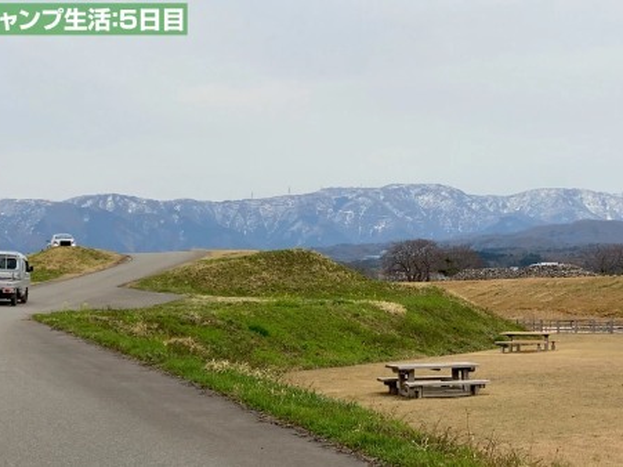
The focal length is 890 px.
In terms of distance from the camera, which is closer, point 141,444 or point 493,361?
point 141,444

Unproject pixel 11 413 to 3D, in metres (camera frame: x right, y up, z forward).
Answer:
(-4.46, -2.69, 13.35)

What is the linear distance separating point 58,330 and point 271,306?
46.3 ft

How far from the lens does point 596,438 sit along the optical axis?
52.8ft

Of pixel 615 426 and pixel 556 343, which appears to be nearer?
pixel 615 426

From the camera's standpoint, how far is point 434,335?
4592 centimetres

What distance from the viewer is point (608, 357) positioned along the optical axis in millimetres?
39967

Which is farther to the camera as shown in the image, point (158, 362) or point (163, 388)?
point (158, 362)

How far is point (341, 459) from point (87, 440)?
3361mm

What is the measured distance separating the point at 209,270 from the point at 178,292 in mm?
7491

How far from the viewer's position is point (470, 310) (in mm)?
55899

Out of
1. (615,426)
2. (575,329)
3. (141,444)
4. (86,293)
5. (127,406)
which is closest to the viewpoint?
(141,444)

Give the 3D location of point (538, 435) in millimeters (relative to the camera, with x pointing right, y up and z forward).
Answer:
(4204, -3757, 16387)

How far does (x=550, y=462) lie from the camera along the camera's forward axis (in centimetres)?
1319

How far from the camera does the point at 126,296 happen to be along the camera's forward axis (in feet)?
148

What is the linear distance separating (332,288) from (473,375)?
25.5 meters

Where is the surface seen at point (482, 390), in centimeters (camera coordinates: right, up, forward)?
(498, -456, 2573)

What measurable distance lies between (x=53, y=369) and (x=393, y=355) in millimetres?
22752

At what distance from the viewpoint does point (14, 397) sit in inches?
587

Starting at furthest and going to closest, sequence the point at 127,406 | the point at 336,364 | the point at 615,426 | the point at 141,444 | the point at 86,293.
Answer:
the point at 86,293
the point at 336,364
the point at 615,426
the point at 127,406
the point at 141,444

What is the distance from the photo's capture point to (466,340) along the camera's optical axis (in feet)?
158

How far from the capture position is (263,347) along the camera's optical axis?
33804 millimetres

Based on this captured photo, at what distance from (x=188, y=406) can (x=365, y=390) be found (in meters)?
12.4
